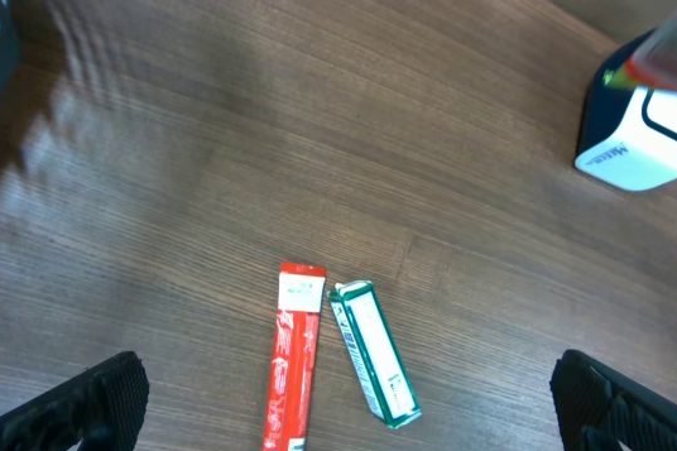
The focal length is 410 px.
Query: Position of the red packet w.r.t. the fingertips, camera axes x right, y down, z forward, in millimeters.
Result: -34, 1, 194
